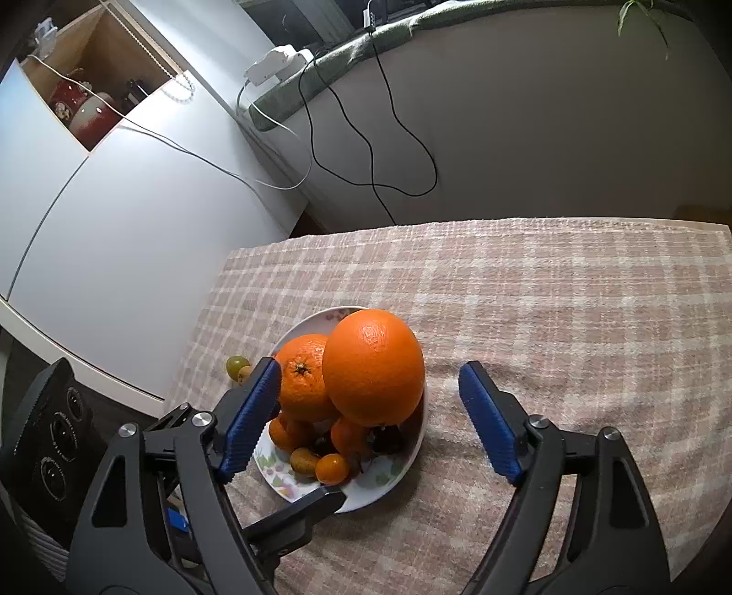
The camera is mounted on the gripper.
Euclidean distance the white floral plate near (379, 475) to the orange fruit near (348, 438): 3.5 cm
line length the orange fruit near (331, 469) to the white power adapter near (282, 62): 64.3 cm
